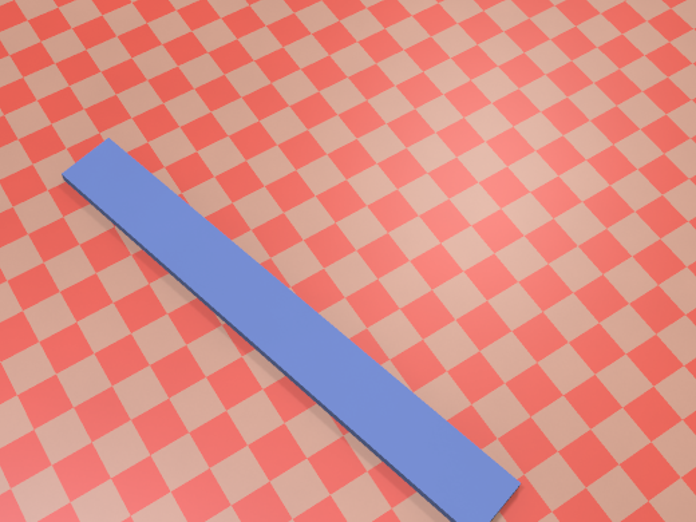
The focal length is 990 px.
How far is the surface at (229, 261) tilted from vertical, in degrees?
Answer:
90
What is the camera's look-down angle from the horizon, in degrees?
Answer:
61
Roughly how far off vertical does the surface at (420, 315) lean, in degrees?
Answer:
90
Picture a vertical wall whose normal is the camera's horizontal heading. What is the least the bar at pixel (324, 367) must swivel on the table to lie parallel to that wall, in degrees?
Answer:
42
